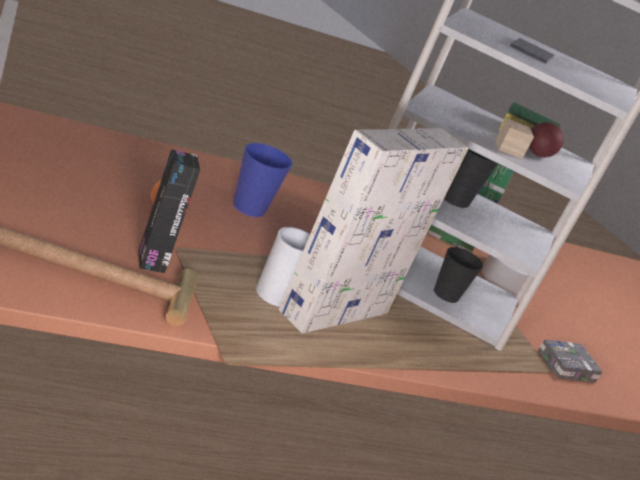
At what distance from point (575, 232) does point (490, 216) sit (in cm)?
324.6

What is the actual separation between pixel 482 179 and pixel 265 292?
16.62 inches

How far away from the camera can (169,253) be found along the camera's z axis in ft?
4.498

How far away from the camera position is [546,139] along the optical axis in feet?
4.827

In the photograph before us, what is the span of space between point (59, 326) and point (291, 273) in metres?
0.347

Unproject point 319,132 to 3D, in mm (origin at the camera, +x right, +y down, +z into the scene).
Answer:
(-2, -524, 4587)

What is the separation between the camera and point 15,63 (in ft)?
13.106

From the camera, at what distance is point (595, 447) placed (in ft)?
10.230

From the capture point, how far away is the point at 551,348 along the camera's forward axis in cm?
157.2

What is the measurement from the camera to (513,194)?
4836 mm

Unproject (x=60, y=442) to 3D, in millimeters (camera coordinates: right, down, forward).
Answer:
(-629, 491, 2281)

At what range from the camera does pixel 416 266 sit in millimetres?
1671

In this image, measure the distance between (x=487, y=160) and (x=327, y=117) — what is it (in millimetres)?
3308

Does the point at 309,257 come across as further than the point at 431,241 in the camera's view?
No

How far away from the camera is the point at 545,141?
147.2cm

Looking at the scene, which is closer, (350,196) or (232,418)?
(350,196)

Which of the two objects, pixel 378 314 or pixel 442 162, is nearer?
pixel 442 162

